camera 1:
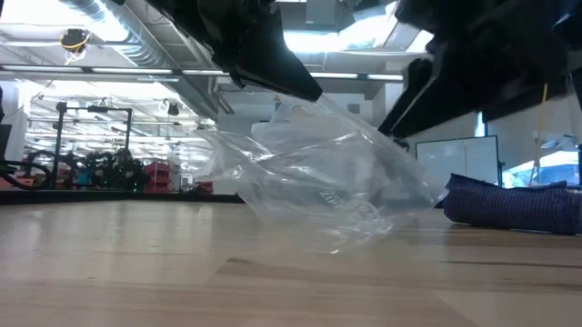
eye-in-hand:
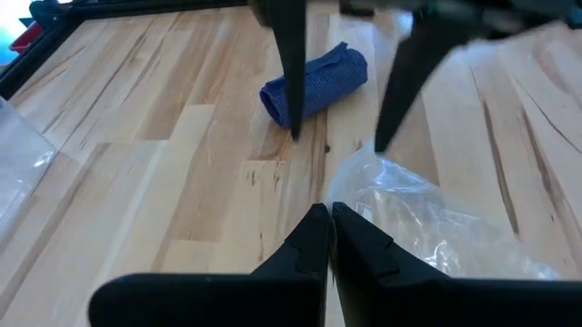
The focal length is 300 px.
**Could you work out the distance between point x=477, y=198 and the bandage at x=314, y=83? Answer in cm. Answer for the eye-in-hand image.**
17.0

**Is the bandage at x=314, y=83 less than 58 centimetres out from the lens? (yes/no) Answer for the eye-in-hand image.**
yes

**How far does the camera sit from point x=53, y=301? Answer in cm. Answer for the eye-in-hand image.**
22.8

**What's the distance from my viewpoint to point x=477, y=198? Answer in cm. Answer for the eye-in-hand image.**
22.9

